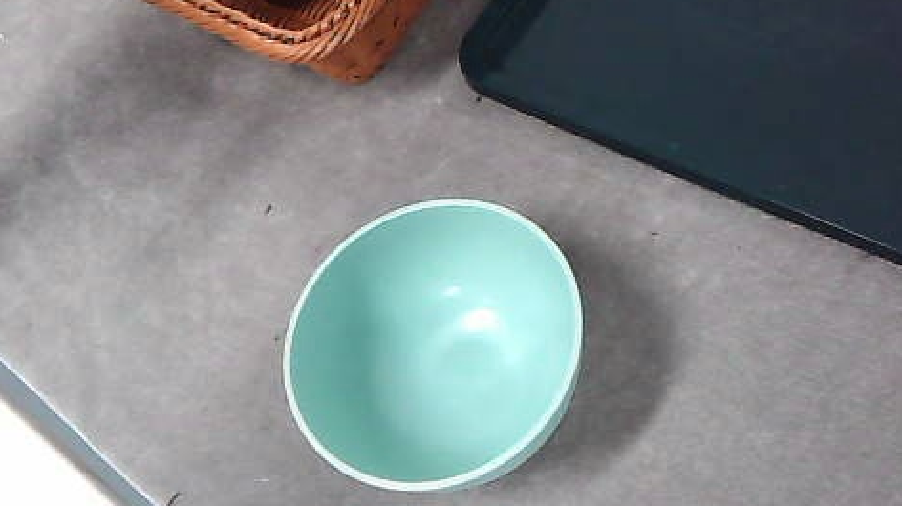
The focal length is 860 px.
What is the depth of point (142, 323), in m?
0.457
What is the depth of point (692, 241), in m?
0.359
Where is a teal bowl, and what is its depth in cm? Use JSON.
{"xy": [434, 335], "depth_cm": 37.5}
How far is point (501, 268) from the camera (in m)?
0.355
